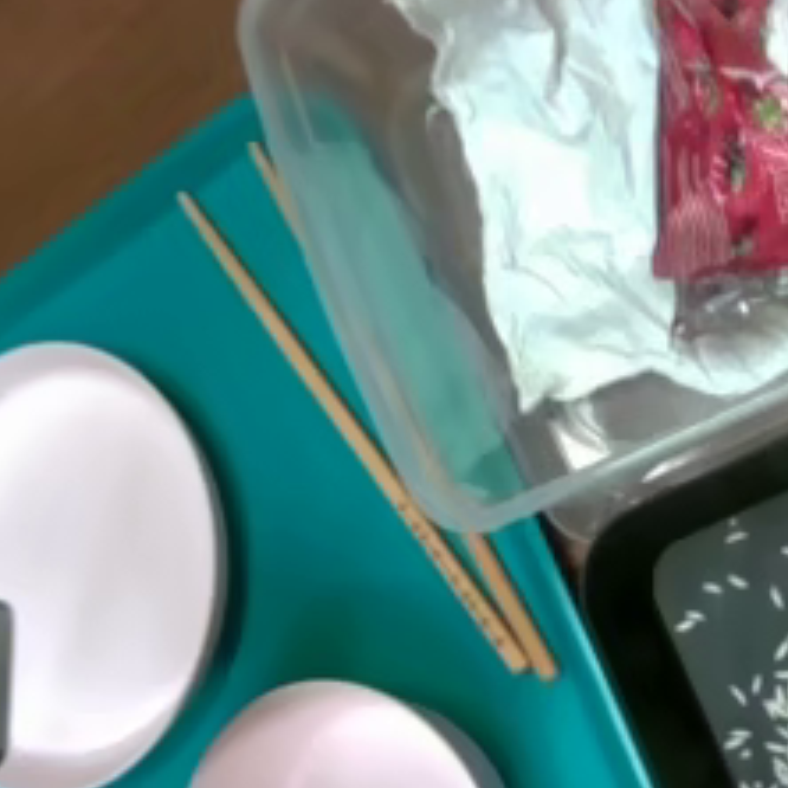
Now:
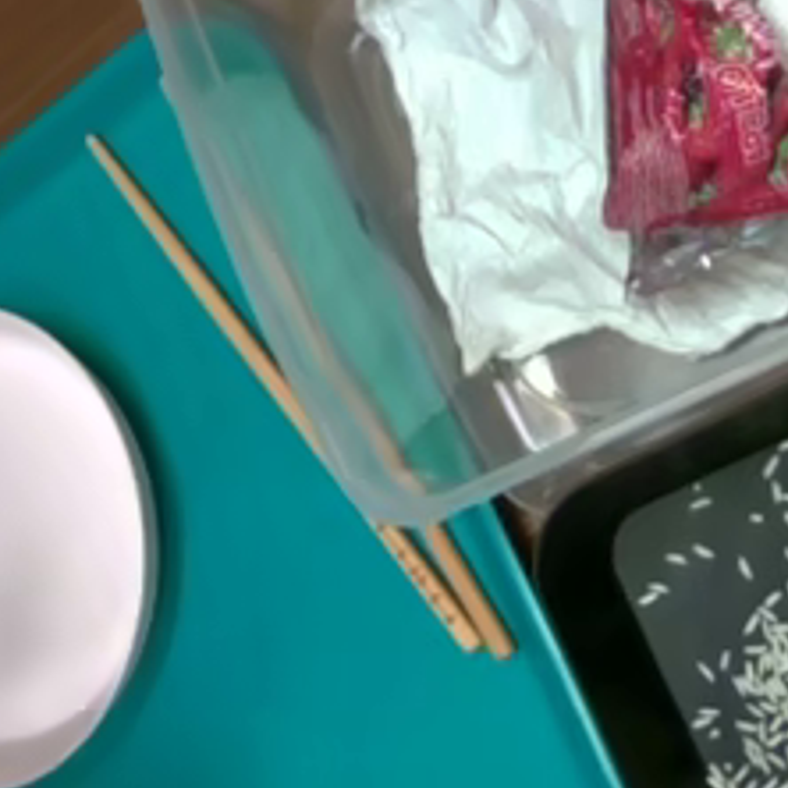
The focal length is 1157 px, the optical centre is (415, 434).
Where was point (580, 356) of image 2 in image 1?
[628, 398]
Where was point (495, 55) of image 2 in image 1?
[556, 126]
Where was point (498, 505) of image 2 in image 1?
[547, 534]
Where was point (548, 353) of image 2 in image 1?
[598, 395]
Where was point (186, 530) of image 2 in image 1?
[253, 556]
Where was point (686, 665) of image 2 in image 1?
[720, 689]
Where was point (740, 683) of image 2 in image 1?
[770, 706]
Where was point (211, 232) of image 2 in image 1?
[289, 281]
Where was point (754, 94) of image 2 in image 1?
out of view
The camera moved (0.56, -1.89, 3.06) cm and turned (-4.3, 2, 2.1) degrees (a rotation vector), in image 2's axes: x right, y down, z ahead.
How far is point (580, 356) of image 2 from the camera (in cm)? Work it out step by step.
Same point in image 1: (628, 398)
Lens distortion: small
Without the rotation = (628, 398) rotated by (4.3, -2, -2.1) degrees = (584, 304)
Disparity in y = 304 - 356 = -52 px
Pixels from centre = 304 - 434 = -130 px
Depth = (focal length · move down - pixels from centre · move ahead) / disparity = (1157 · (-1.89) - (-130) · 3.06) / (-52) = (-2186.73 - (-397.8)) / (-52) = -1788.93 / (-52) = 34.4 cm
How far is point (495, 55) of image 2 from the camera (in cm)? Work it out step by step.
Same point in image 1: (556, 126)
Lens distortion: small
Without the rotation = (556, 126) rotated by (4.3, -2, -2.1) degrees = (505, 28)
Disparity in y = 28 - 55 = -27 px
Pixels from centre = 28 - 434 = -406 px
Depth = (focal length · move down - pixels from centre · move ahead) / disparity = (1157 · (-1.89) - (-406) · 3.06) / (-27) = (-2186.73 - (-1242.36)) / (-27) = -944.37 / (-27) = 35.0 cm
